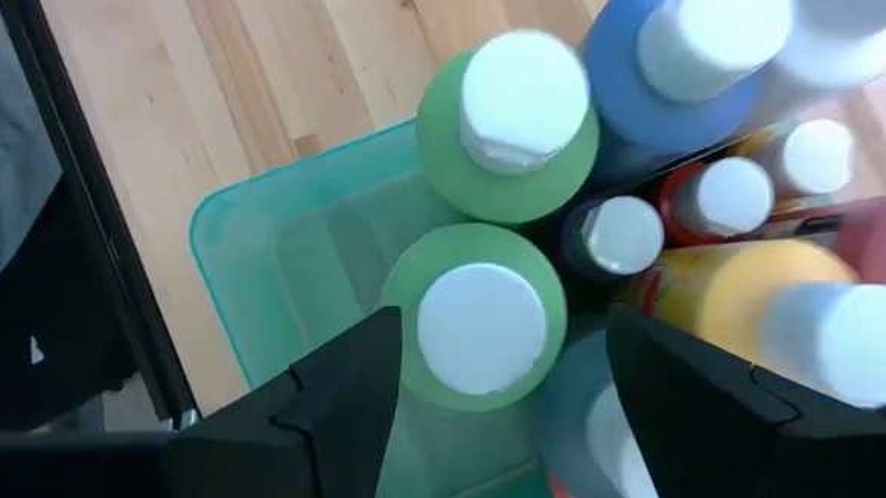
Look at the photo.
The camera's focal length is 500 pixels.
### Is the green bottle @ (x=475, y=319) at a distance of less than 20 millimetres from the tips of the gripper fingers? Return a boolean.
True

